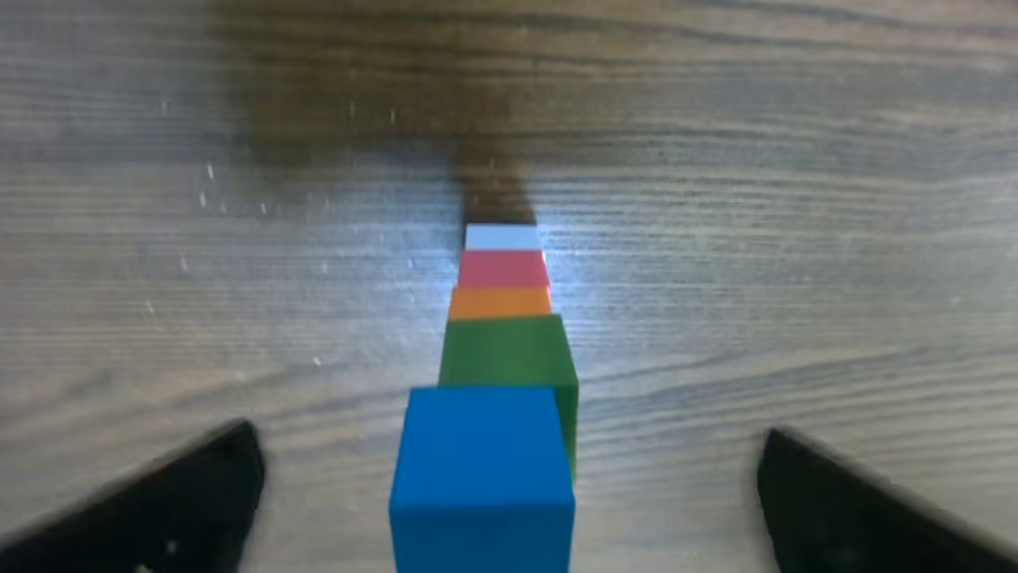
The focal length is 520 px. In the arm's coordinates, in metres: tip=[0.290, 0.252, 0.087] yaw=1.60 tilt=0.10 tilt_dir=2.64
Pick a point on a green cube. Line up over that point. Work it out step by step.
Green cube: pixel (500, 350)
Where the gripper would land: (508, 451)
Error right in the image ≈ -0.002 m
Error up in the image ≈ 0.014 m
Image right, in the arm's axes = (cos(yaw), sin(yaw)) = (cos(1.60), sin(1.60)) = (-0.029, 1.000)
Image up, in the arm's axes = (-sin(yaw), cos(yaw)) = (-1.000, -0.029)
Move = error right × image right + error up × image up = -0.002 × (-0.029, 1.000) + 0.014 × (-1.000, -0.029) = (-0.014, -0.002) m
Goal = tip + move = (0.290, 0.252) + (-0.014, -0.002) = (0.276, 0.250) m
Distance to move = √((-0.014)² + (-0.002)²) = 0.014 m
Lined up before moving (within 0.02 m)? 0.014 < 0.02, so yes
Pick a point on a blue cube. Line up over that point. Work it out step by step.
Blue cube: pixel (482, 503)
Where the gripper would land: (508, 451)
Error right in the image ≈ -0.005 m
Error up in the image ≈ 0.013 m, ignoring height (the point only appears below the landing spot because of the viewpoint)
Image right, in the arm's axes = (cos(yaw), sin(yaw)) = (cos(1.60), sin(1.60)) = (-0.029, 1.000)
Image up, in the arm's axes = (-sin(yaw), cos(yaw)) = (-1.000, -0.029)
Move = error right × image right + error up × image up = -0.005 × (-0.029, 1.000) + 0.013 × (-1.000, -0.029) = (-0.013, -0.005) m
Goal = tip + move = (0.290, 0.252) + (-0.013, -0.005) = (0.277, 0.247) m
Distance to move = √((-0.013)² + (-0.005)²) = 0.014 m
Lined up before moving (within 0.02 m)? 0.014 < 0.02, so yes
